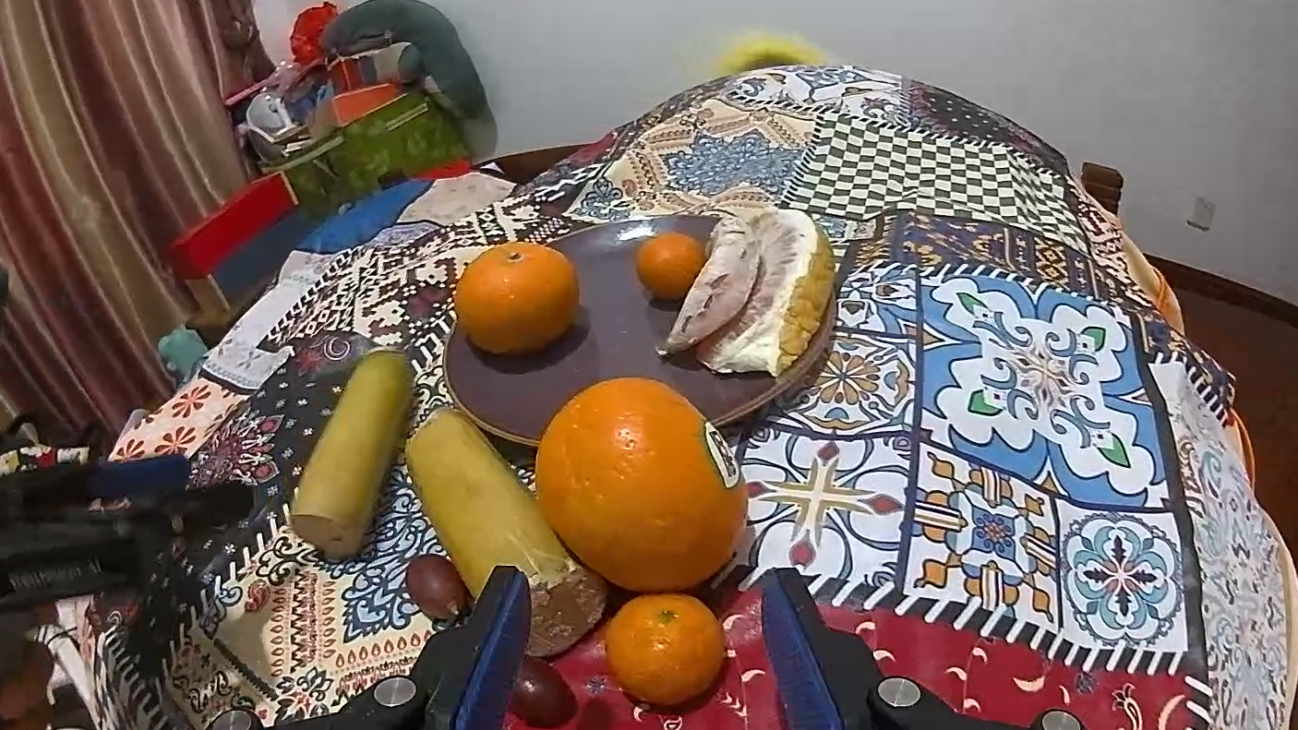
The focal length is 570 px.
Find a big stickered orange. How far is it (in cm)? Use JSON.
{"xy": [640, 489], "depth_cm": 14.8}
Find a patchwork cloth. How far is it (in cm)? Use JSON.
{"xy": [1004, 485], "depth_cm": 18.8}
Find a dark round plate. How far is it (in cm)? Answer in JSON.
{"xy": [511, 394], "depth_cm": 26.3}
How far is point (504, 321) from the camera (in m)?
0.261
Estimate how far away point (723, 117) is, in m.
0.507
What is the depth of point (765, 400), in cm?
21.6
